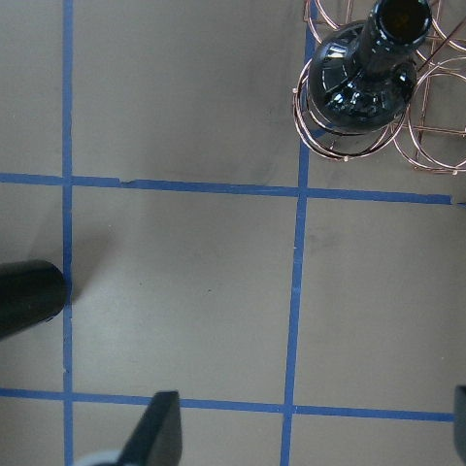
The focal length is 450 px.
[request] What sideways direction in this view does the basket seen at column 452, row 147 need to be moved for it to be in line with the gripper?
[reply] left
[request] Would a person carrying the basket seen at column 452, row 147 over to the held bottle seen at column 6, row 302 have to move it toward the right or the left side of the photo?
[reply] left
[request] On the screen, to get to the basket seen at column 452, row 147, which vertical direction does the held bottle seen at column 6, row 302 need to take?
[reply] up
